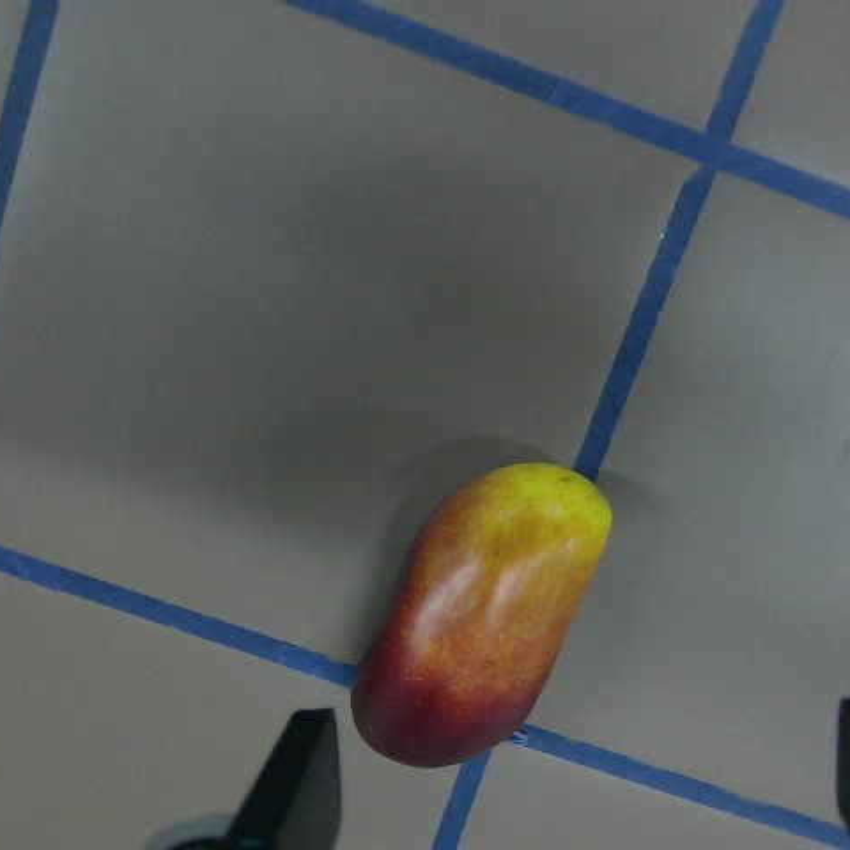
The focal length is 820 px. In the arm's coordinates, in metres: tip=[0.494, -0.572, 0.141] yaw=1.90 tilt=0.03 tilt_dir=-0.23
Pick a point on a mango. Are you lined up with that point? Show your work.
Mango: at (503, 558)
Going straight down, the gripper lands at: (563, 556)
Offset right in the image: about -0.020 m
Offset up in the image: about 0.000 m
Image right, in the arm's axes = (cos(yaw), sin(yaw)) = (cos(1.90), sin(1.90)) = (-0.323, 0.946)
Image up, in the arm's axes = (-sin(yaw), cos(yaw)) = (-0.946, -0.323)
Move = offset right * image right + offset up * image up = -0.020 * (-0.323, 0.946) + 0.000 * (-0.946, -0.323) = (0.006, -0.019) m
New position = tip + move = (0.494, -0.572) + (0.006, -0.019) = (0.500, -0.591) m
Distance to move = sqrt(0.006^2 + (-0.019)^2) = 0.01992 m
Lined up (within 0.02 m)? 0.01992 < 0.02, so yes
